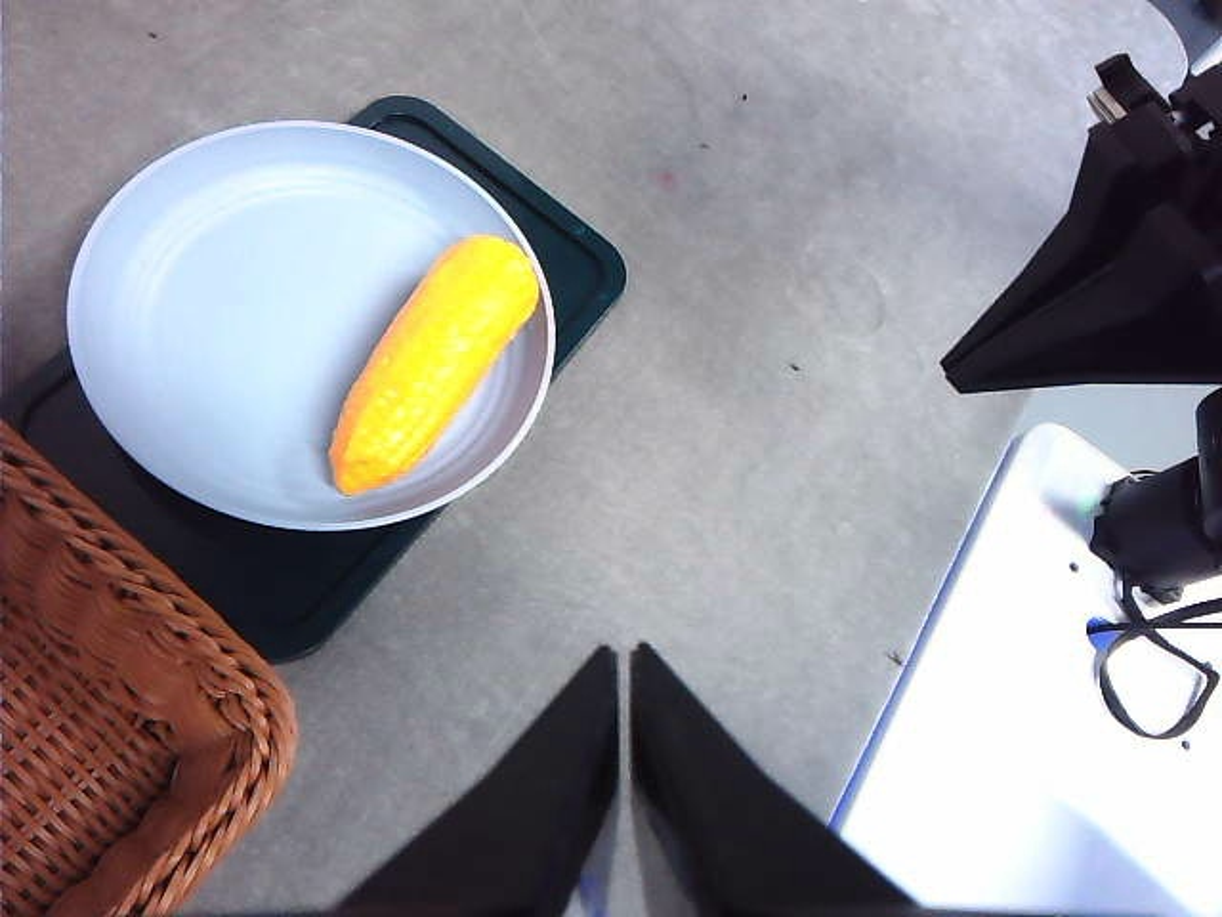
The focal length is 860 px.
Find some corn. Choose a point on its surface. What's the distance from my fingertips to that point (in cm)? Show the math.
Where the fingertips would meet: pixel (632, 668), depth ≈ 12.3 cm
Corn: pixel (430, 362), depth ≈ 37.4 cm
Ahead = object depth - fingertip depth = 37.4 - 12.3 = 25.1 cm
Right of the fingertips ≈ -8.5 cm
Down from the fingertips ≈ -7.2 cm
Distance = sqrt(ahead^2 + right^2 + down^2) = sqrt(25.1^2 + (-8.5)^2 + (-7.2)^2) = 27.5 cm
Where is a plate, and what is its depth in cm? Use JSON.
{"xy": [210, 287], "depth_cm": 40.0}
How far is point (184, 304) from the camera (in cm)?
39.3
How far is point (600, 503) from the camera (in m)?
0.422
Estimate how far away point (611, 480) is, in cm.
42.8
